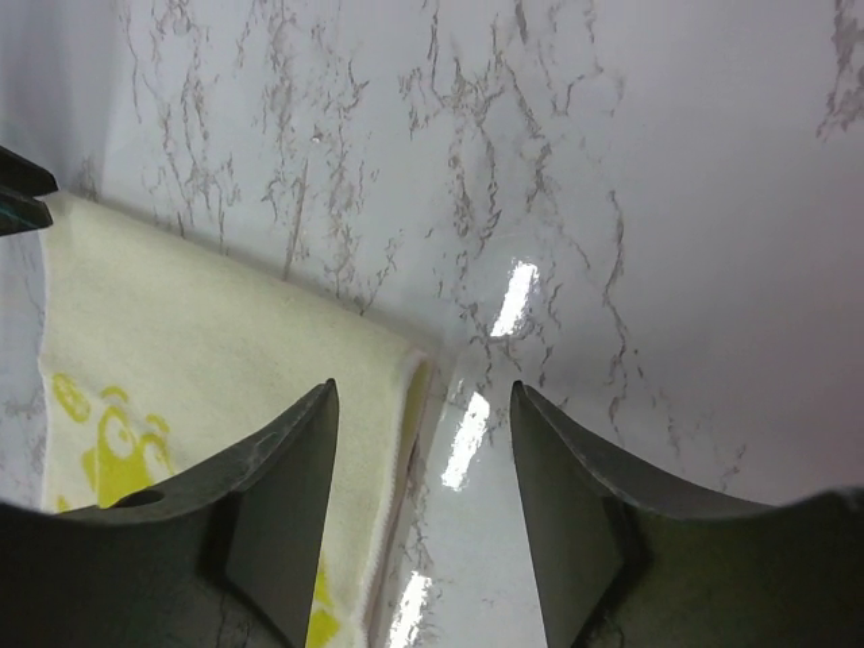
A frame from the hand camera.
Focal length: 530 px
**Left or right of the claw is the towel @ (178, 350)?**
Left

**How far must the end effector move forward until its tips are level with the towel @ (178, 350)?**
~66 mm

